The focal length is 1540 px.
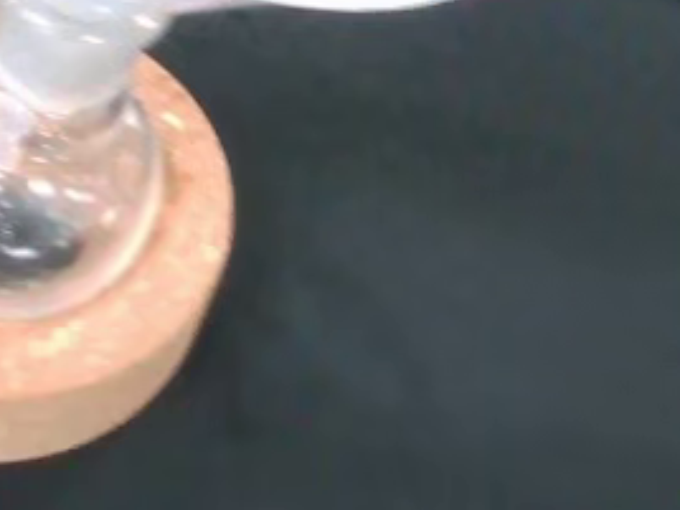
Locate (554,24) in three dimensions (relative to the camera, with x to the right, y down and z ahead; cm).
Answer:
(5.0, -5.4, 36.0)

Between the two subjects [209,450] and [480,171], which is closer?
[209,450]

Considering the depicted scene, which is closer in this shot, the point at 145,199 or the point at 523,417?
the point at 145,199

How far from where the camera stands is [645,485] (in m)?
0.310

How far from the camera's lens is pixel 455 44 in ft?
1.146

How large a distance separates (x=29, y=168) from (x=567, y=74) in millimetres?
149

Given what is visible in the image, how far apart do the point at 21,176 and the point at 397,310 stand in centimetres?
9.2

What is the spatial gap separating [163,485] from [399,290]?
0.210 ft

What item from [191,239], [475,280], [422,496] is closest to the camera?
[191,239]

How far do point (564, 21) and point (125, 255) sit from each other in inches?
5.60

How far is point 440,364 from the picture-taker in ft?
1.017

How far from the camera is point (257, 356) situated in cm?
30.0

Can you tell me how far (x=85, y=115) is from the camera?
244mm

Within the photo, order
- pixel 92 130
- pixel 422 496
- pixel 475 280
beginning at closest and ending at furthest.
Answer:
1. pixel 92 130
2. pixel 422 496
3. pixel 475 280

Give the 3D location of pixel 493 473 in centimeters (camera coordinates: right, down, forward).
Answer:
(3.0, 4.2, 30.3)

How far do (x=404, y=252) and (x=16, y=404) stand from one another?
0.095 metres

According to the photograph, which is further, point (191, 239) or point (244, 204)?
point (244, 204)

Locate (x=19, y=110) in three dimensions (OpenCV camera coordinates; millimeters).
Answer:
(-50, -22, 239)

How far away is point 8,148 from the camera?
0.809 ft

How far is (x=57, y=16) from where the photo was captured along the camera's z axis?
0.213 metres

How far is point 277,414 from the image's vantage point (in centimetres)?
29.6

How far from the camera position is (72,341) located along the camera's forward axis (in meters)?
0.259

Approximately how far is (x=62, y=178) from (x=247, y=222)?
0.215 feet
